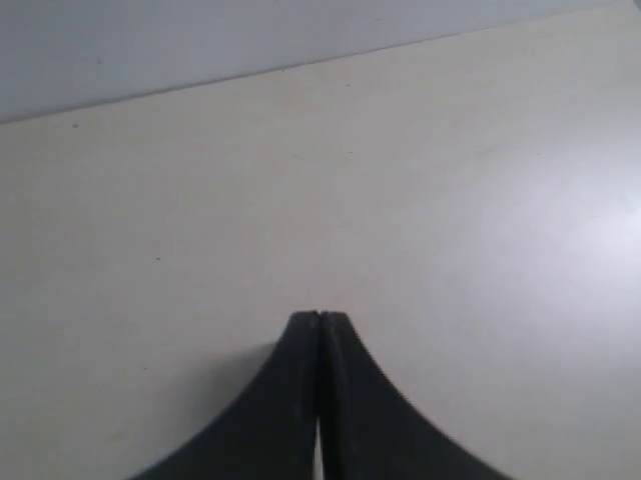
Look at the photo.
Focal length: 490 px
The photo places the spot at (x=612, y=51) at a depth of 68 centimeters.
Measured from the camera, the spot at (x=207, y=281) is 34 centimeters away.
The camera sees the spot at (x=630, y=218) at a depth of 54 centimeters.
